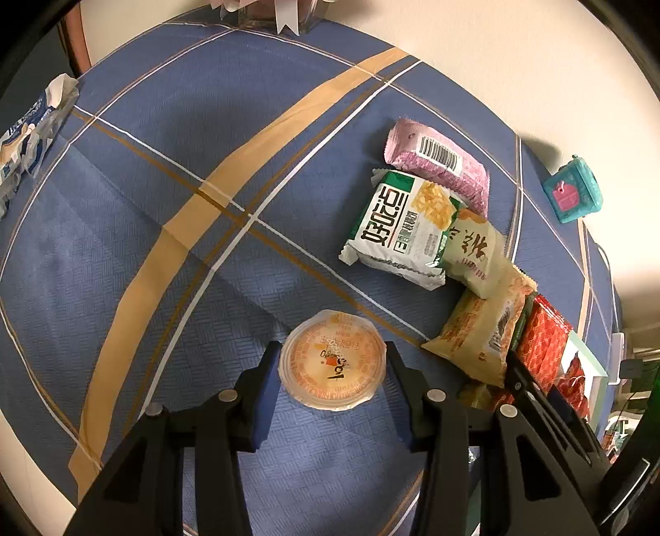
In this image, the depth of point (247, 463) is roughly 117 millimetres.
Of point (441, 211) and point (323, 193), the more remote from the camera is point (323, 193).
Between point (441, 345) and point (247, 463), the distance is 141 millimetres.
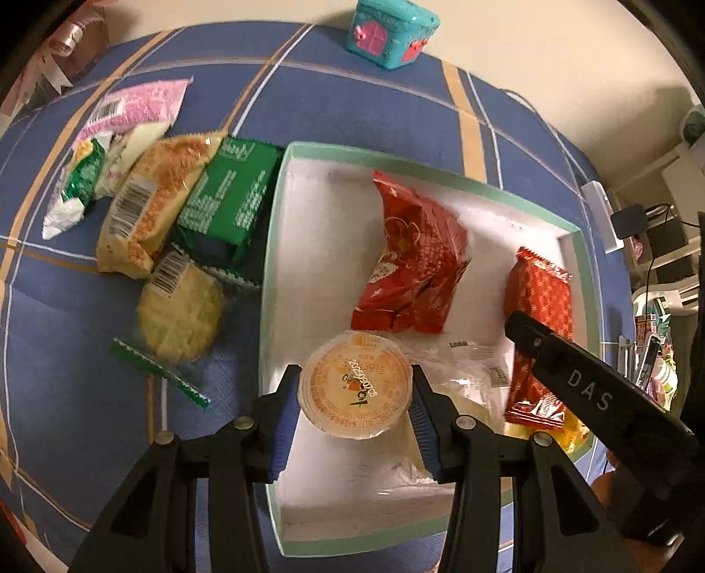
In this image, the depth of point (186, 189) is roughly 118 millimetres.
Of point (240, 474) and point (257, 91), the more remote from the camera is point (257, 91).
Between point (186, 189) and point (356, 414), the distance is 140 millimetres.
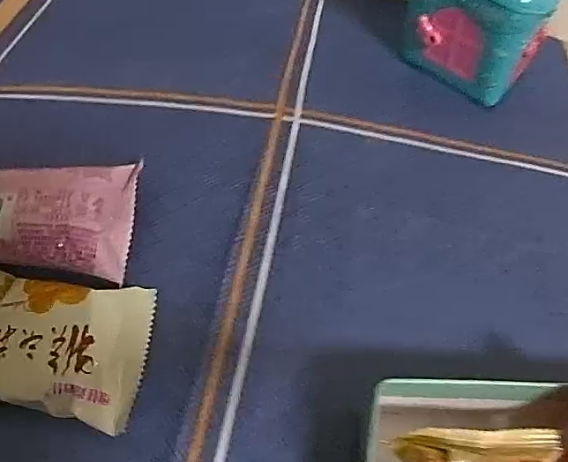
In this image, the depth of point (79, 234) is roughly 209 millimetres.
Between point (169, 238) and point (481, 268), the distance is 144 millimetres.
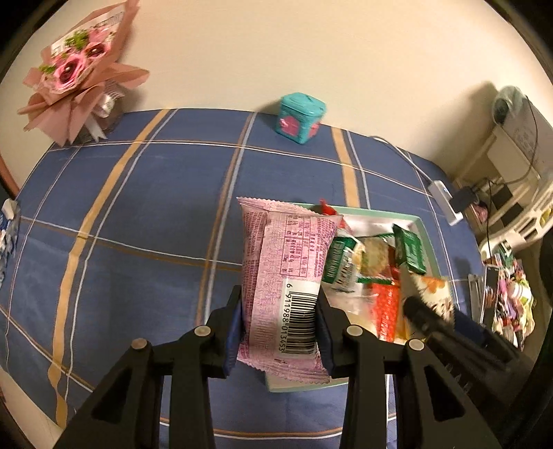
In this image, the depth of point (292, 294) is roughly 98 millimetres.
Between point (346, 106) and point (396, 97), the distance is 138 millimetres.
